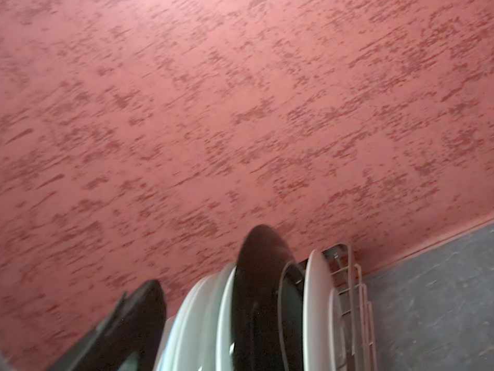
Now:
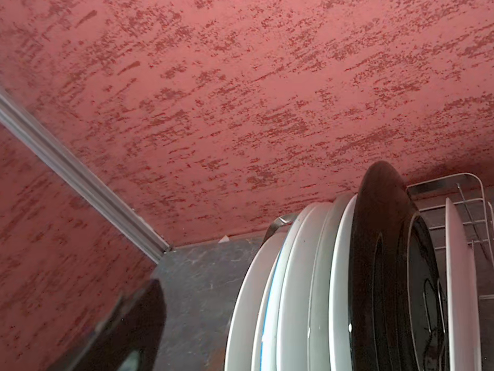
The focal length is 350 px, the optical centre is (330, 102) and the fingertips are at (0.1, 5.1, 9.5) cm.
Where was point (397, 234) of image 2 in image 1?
[273, 278]
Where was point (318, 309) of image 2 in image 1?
[207, 350]
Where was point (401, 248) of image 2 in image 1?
[275, 288]
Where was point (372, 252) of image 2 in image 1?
[253, 294]
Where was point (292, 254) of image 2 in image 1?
[185, 321]
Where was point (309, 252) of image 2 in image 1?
[200, 312]
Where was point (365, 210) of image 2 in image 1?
[247, 261]
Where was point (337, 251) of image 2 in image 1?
[225, 298]
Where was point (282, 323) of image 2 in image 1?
out of view
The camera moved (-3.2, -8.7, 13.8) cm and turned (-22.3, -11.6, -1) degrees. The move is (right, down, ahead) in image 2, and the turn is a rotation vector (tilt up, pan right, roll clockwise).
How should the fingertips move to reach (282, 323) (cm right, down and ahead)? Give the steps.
Match in image 1: out of view, so can't triangulate
Estimated depth ≈ 26.8 cm
Right of the camera ≈ -3.7 cm
Down from the camera ≈ 15.8 cm
Offset = (right, down, depth) − fingertips = (-3.7, 15.8, 26.8) − (0.1, 5.1, 9.5) = (-3.8, 10.7, 17.3) cm
Between the fingers? no
